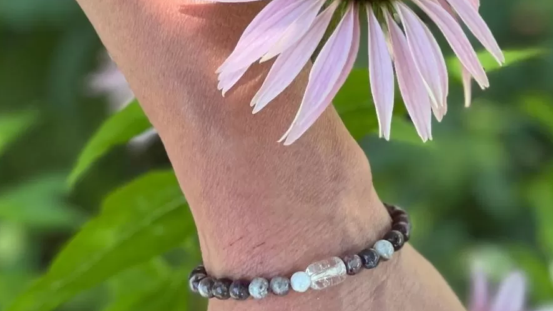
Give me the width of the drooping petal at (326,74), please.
0.9 cm
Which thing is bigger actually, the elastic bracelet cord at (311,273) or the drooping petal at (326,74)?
The elastic bracelet cord
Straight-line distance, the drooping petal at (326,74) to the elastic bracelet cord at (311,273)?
5.5 cm
